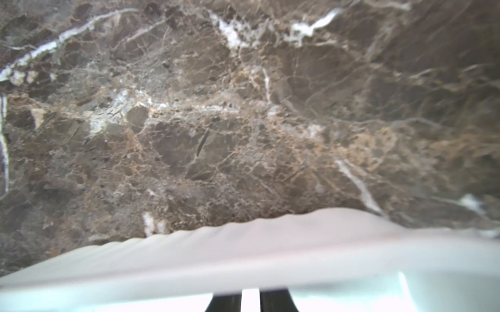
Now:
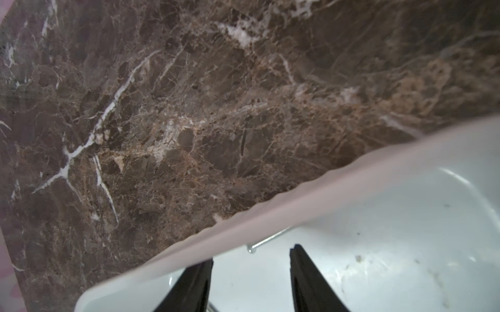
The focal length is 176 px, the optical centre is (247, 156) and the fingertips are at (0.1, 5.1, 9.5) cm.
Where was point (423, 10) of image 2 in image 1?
[387, 83]
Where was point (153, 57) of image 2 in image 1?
[127, 14]
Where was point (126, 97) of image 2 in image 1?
[75, 43]
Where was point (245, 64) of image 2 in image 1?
[227, 65]
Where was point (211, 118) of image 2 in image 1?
[174, 105]
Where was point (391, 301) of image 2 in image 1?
out of view
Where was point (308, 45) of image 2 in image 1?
[291, 71]
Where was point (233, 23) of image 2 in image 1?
[226, 19]
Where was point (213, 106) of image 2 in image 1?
[181, 93]
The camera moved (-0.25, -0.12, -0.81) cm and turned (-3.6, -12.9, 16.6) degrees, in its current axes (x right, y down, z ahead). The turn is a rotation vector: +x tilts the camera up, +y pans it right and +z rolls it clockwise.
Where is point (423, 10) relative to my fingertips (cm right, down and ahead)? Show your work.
In image 1: (387, 83)
Lens distortion: small, but non-square pixels can throw off triangulation
Estimated depth ≈ 8.1 cm
Right of the camera ≈ 8.1 cm
Down from the camera ≈ -6.3 cm
From the fingertips = (right, down, depth) − fingertips = (8.1, -6.3, 8.1) − (0.1, 5.1, 9.5) = (8.0, -11.4, -1.4) cm
Between the fingers? no
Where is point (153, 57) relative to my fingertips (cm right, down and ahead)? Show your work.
In image 1: (127, 14)
Lens distortion: small, but non-square pixels can throw off triangulation
Estimated depth ≈ 14.2 cm
Right of the camera ≈ -7.6 cm
Down from the camera ≈ -7.5 cm
From the fingertips = (right, down, depth) − fingertips = (-7.6, -7.5, 14.2) − (0.1, 5.1, 9.5) = (-7.7, -12.6, 4.7) cm
Between the fingers? no
